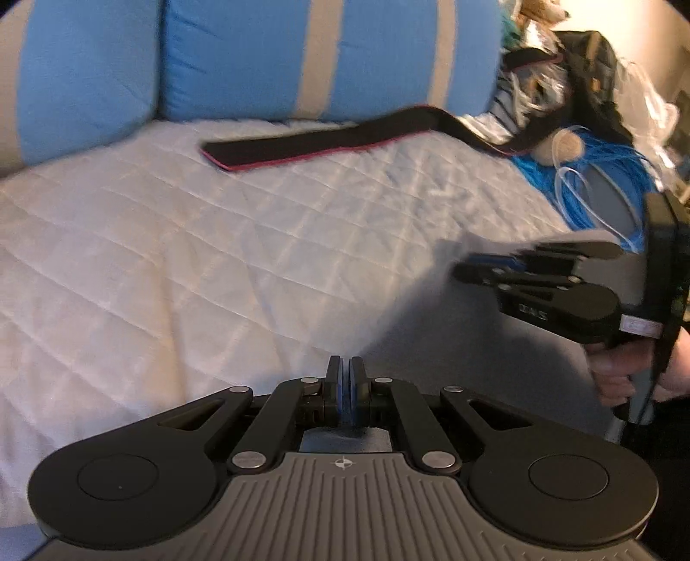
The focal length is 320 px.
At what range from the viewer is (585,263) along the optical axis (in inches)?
7.67

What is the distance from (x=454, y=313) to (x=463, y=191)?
0.678 ft

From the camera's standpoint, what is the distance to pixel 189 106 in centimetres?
30.9

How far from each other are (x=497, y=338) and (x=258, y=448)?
0.225 meters

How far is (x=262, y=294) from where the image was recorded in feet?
0.717

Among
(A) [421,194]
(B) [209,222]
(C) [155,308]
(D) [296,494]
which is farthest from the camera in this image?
(A) [421,194]

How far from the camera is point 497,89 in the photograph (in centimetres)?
50.5

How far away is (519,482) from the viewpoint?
0.048 m

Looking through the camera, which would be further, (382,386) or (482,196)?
(482,196)

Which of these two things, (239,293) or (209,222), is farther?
(209,222)

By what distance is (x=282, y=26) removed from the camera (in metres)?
0.284

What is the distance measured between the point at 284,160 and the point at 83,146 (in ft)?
0.805

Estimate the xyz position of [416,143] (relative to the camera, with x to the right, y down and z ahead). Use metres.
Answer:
(0.103, -0.203, 0.405)

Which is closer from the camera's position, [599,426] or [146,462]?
[146,462]

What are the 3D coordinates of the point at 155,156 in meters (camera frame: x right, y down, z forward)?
(-0.191, -0.137, 0.268)

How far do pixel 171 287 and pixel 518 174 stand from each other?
57.7 cm

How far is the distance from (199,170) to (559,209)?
567 millimetres

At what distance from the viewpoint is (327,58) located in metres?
0.335

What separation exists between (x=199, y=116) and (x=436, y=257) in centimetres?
32.1

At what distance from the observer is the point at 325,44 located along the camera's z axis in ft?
1.056

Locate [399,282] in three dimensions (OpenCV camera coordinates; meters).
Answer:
(0.047, -0.007, 0.260)

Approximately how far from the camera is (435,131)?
0.445 meters

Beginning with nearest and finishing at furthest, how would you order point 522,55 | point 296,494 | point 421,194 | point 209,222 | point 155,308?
point 296,494
point 155,308
point 209,222
point 421,194
point 522,55
